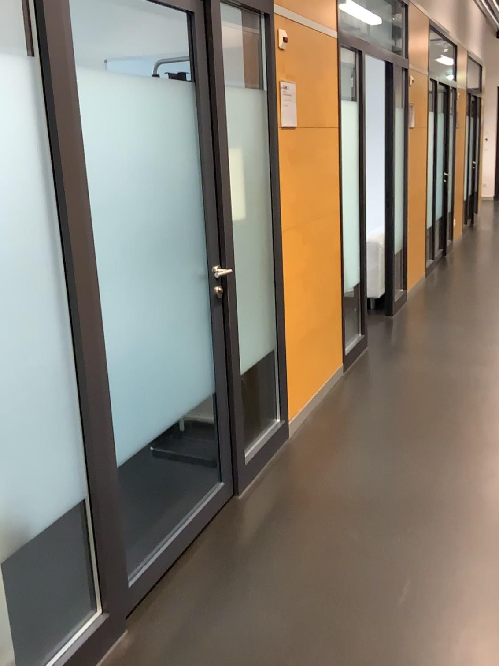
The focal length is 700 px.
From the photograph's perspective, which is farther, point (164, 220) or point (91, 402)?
point (164, 220)

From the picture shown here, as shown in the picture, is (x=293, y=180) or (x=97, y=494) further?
(x=293, y=180)

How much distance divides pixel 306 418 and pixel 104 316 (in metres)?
2.04

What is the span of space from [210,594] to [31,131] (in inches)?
63.6

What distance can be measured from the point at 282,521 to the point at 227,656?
798 mm

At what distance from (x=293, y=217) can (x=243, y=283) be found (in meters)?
0.63

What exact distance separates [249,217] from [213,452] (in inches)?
45.6

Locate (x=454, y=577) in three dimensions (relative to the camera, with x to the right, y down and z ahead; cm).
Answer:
(72, 85, 248)

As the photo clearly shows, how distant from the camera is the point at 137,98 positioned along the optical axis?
89.0 inches

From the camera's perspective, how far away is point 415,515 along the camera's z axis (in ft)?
9.47

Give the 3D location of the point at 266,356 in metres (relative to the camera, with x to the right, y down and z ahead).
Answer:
(0.08, 0.11, 3.50)

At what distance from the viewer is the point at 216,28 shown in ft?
9.07

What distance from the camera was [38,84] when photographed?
186cm

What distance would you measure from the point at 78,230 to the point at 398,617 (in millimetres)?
1570

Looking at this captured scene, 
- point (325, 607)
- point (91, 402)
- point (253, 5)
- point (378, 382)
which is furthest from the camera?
point (378, 382)

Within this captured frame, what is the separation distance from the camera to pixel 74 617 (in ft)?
7.77

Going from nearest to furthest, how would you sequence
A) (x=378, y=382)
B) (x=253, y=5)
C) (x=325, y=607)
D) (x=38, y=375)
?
(x=38, y=375)
(x=325, y=607)
(x=253, y=5)
(x=378, y=382)

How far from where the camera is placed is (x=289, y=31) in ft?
11.1

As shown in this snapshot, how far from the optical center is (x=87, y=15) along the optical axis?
12.9 feet

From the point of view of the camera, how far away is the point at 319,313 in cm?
416

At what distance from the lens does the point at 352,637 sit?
2219 mm

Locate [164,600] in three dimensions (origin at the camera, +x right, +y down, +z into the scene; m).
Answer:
(-0.29, 0.91, 2.45)
